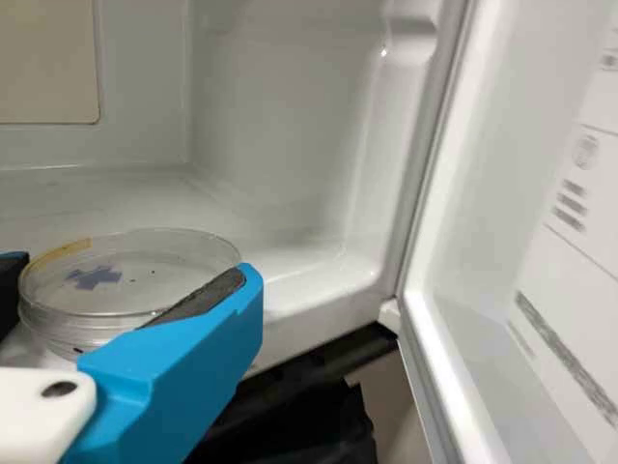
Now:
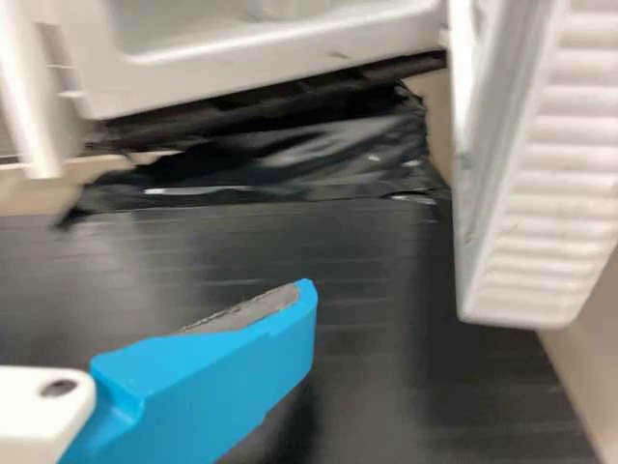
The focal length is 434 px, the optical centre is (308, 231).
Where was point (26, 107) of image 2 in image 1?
out of view
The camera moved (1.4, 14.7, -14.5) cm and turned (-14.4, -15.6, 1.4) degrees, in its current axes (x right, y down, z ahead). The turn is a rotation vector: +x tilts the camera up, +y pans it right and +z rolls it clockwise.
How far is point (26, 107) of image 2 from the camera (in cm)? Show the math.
Match in image 1: out of view, so can't triangulate
Depth ~ 30.2 cm
